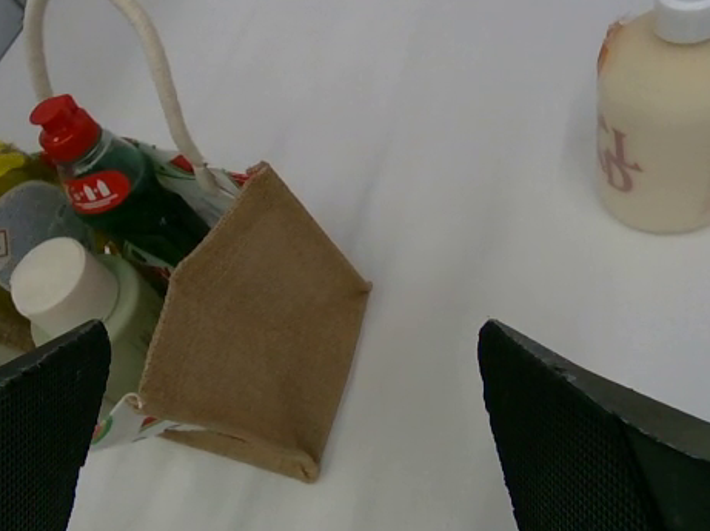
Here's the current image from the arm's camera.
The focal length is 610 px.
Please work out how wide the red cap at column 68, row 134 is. That'd be about 0.034 m.
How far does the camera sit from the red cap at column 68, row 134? The camera is 0.313 m from the red cap at column 68, row 134.
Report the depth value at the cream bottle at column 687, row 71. I'd estimate 0.273 m.
